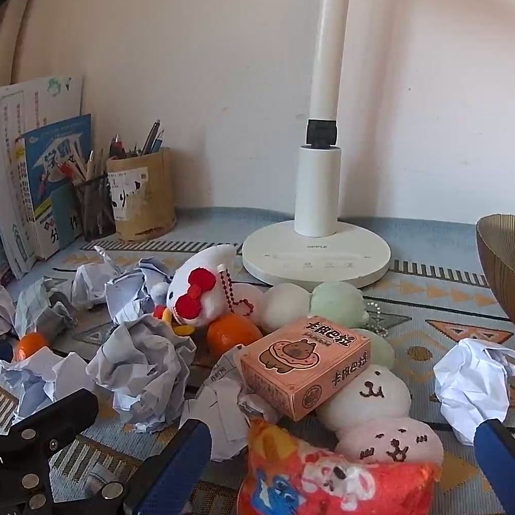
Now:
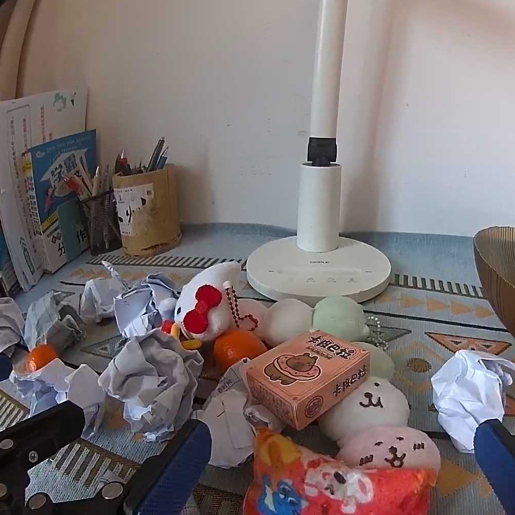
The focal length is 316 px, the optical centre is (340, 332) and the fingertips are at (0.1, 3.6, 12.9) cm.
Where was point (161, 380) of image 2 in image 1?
[151, 368]
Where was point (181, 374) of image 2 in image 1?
[172, 362]
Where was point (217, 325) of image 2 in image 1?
[210, 310]
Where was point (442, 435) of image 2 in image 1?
[445, 427]
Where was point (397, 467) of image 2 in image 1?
[399, 461]
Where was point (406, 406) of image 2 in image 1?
[407, 396]
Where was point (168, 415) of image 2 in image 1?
[159, 405]
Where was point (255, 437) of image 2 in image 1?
[249, 428]
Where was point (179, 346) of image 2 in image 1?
[170, 332]
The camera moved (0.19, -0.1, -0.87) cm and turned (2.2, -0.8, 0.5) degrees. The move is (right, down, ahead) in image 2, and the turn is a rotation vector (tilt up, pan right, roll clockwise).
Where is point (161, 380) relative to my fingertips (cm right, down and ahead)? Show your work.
In image 1: (151, 368)
Lens distortion: too large to triangulate
Depth ≈ 14.2 cm
Right of the camera ≈ -9.2 cm
Down from the camera ≈ 2.5 cm
From the fingertips = (right, down, depth) − fingertips = (-9.2, 2.5, 14.2) − (0.1, 3.6, 12.9) = (-9.3, -1.1, 1.3) cm
Between the fingers? no
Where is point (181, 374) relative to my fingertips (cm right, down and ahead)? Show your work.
In image 1: (172, 362)
Lens distortion: too large to triangulate
Depth ≈ 14.7 cm
Right of the camera ≈ -8.2 cm
Down from the camera ≈ 2.2 cm
From the fingertips = (right, down, depth) − fingertips = (-8.2, 2.2, 14.7) − (0.1, 3.6, 12.9) = (-8.3, -1.4, 1.8) cm
Between the fingers? no
